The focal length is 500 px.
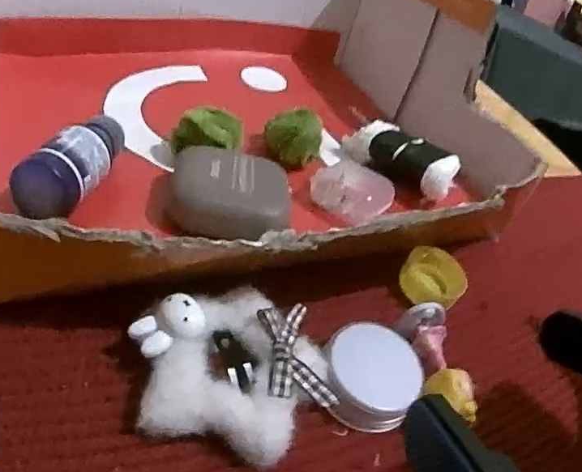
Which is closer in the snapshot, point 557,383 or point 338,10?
point 557,383

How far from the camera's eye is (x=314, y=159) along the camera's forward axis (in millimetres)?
276

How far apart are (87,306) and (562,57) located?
118.5cm

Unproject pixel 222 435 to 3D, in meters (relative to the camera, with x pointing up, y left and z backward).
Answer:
(-0.059, 0.019, -0.138)

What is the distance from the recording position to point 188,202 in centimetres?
18.6

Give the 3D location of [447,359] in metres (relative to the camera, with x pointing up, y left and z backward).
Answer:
(-0.051, -0.068, -0.202)

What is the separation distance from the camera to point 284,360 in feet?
0.51

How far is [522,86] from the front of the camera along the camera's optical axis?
3.242 feet

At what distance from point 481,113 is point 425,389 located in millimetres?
191

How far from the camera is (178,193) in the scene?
0.19 metres

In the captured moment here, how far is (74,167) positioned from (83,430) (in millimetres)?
94

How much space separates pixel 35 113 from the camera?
0.23 metres

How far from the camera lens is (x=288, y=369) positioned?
154 mm

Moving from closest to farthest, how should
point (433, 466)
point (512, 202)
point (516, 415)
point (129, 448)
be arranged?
1. point (433, 466)
2. point (129, 448)
3. point (516, 415)
4. point (512, 202)

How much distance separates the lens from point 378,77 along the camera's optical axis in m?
0.36

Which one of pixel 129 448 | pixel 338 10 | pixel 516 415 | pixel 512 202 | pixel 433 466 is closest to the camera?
pixel 433 466

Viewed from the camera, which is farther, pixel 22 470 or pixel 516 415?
pixel 516 415

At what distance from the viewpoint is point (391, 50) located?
0.35 metres

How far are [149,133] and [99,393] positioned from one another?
0.15 m

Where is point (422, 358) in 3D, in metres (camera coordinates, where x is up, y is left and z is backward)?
(-0.046, -0.052, -0.184)

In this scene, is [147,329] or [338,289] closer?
[147,329]

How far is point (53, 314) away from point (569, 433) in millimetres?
226

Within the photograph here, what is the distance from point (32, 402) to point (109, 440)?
27 millimetres
